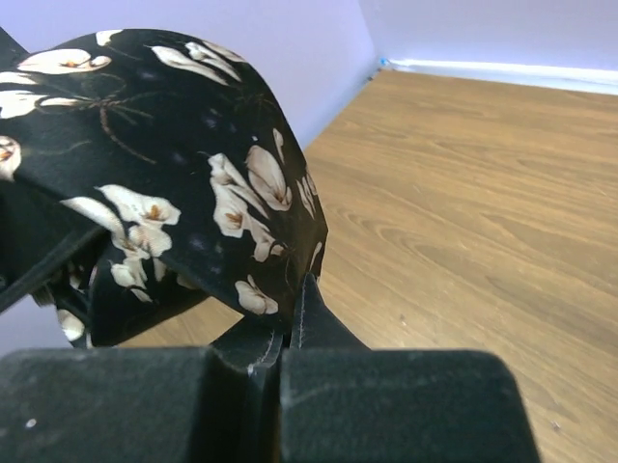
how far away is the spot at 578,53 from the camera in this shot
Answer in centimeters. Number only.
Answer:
51.7
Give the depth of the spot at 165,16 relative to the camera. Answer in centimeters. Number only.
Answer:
53.0
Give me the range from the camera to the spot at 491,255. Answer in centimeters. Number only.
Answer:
42.8
